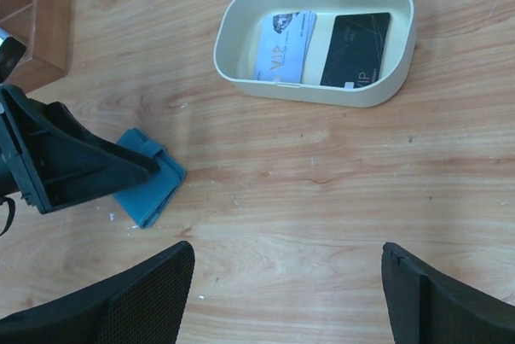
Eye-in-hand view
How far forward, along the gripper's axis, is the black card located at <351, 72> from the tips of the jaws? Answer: Roughly 23.1 cm.
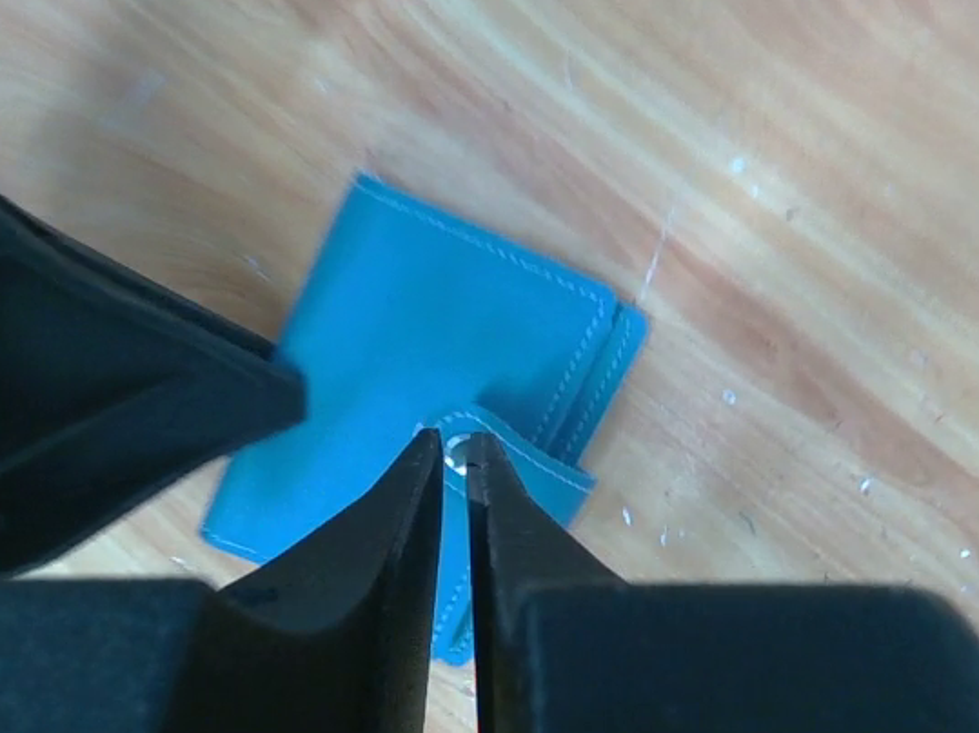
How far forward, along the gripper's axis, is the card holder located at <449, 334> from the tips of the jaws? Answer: Roughly 4.4 cm.
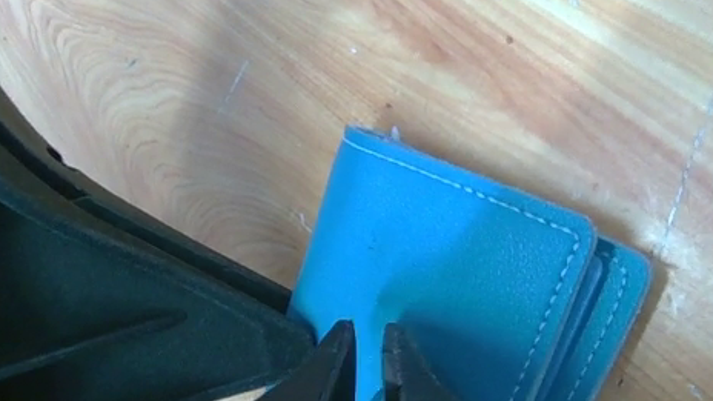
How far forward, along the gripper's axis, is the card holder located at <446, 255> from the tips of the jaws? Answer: Roughly 1.2 cm.
